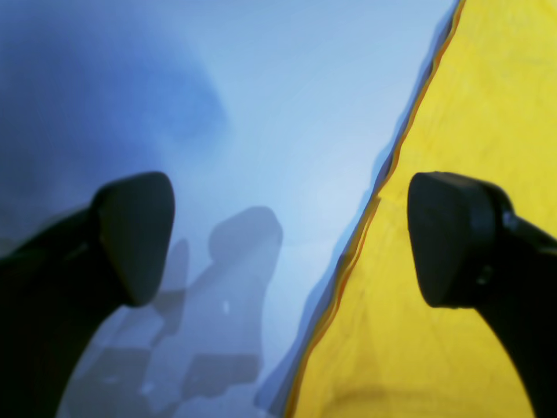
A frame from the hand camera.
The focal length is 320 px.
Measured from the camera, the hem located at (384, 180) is 19.5 cm away.
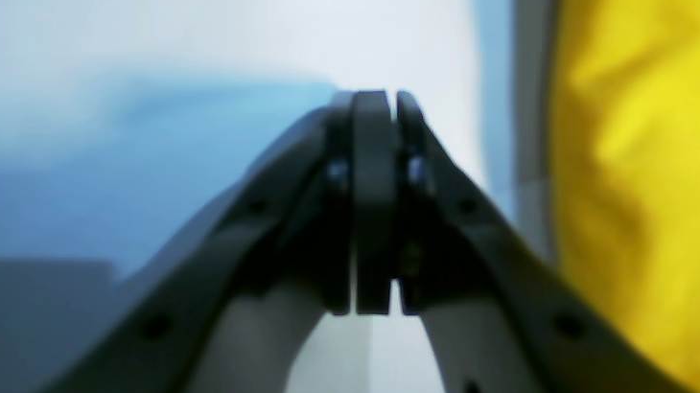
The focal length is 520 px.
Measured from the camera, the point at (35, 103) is 10.6 cm away.
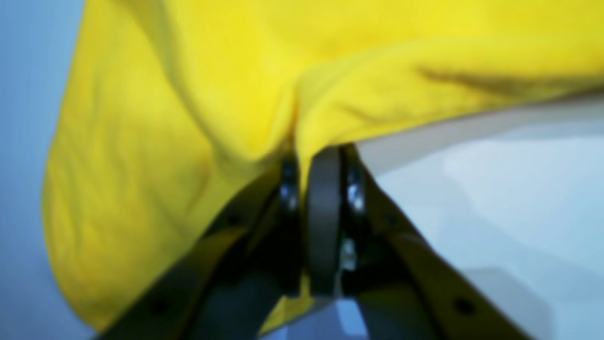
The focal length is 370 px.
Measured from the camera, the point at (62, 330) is 21.3 cm away.
